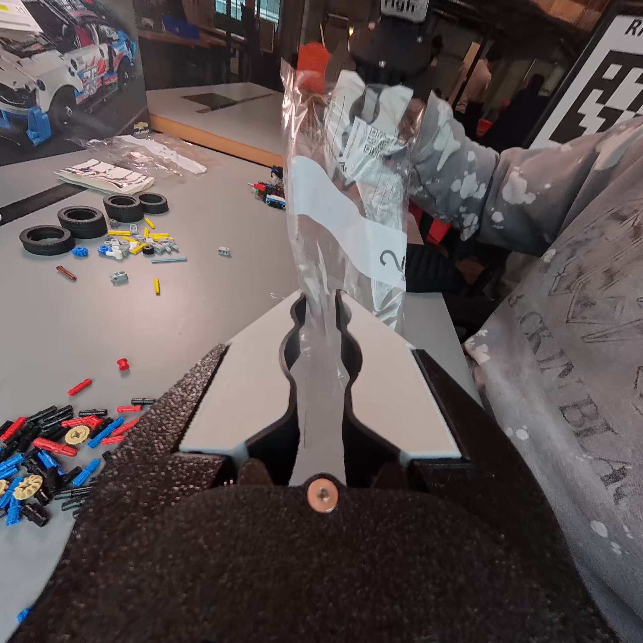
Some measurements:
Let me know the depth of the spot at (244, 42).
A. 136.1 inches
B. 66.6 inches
A
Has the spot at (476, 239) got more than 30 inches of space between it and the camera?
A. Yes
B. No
B
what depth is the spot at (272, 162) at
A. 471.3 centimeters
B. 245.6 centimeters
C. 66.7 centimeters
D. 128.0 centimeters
C
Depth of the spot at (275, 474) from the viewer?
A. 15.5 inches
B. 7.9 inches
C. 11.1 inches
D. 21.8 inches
B
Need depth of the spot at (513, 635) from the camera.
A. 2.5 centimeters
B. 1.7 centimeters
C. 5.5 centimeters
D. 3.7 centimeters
D
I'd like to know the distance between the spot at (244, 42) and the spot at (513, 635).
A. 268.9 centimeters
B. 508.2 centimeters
B
